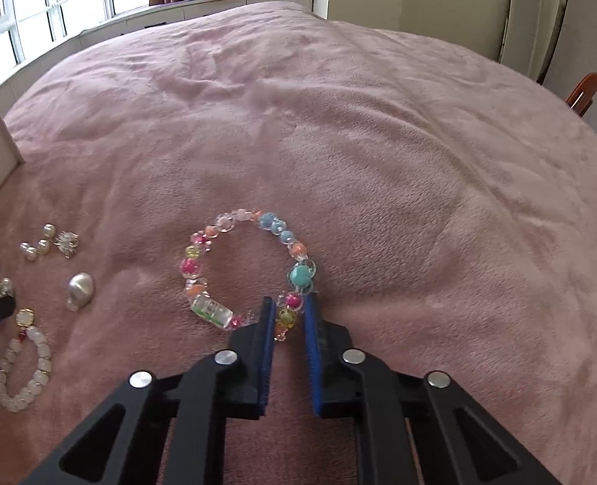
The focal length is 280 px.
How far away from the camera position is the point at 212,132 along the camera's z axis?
0.216m

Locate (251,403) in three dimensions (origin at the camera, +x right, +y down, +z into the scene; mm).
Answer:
(-13, 44, 66)

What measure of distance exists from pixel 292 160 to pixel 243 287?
8.8 cm

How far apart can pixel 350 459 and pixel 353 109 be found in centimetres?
20.5

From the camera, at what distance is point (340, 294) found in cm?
12.0

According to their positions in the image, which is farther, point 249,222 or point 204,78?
point 204,78

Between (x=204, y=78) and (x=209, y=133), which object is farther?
(x=204, y=78)

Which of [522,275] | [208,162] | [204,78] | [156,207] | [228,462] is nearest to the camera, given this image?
[228,462]

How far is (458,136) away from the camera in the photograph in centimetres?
21.5

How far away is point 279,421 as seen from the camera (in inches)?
3.78

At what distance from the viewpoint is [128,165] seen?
0.200m

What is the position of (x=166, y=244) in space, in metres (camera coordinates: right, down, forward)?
(-0.079, 0.002, 0.154)

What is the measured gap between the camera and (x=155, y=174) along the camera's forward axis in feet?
0.625

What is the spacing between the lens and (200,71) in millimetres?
303

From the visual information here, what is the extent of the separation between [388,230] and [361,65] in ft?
0.652

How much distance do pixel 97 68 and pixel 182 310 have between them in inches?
22.62

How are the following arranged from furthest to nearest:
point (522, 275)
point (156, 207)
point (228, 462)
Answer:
point (156, 207) > point (522, 275) > point (228, 462)

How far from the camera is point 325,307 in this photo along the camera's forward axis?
119mm

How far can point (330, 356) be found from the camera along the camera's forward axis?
0.276 ft

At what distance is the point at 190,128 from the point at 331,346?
222mm

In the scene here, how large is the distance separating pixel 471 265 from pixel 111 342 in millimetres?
192

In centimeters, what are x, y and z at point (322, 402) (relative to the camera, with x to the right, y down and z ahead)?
(0.7, 4.5, 6.8)

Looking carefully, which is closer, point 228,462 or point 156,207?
point 228,462
